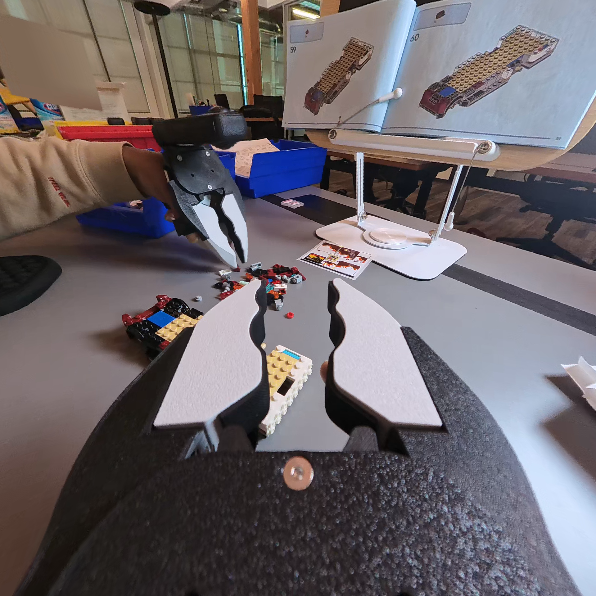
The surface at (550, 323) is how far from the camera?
Around 11.1 inches.

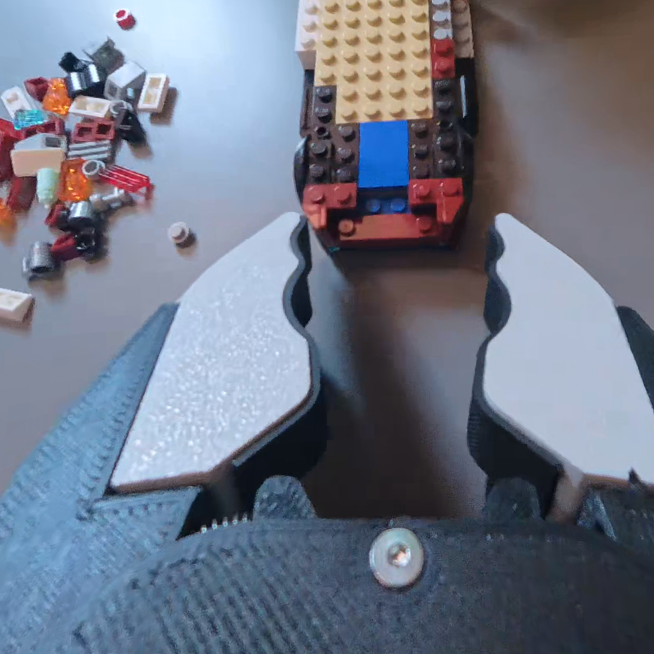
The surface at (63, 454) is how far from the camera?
Around 2.9 inches.

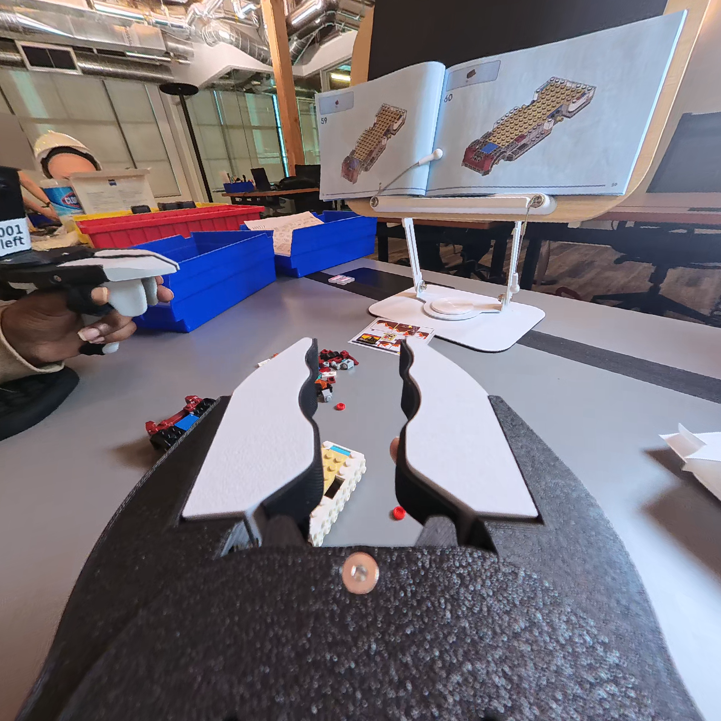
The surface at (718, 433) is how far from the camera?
Around 8.8 inches.

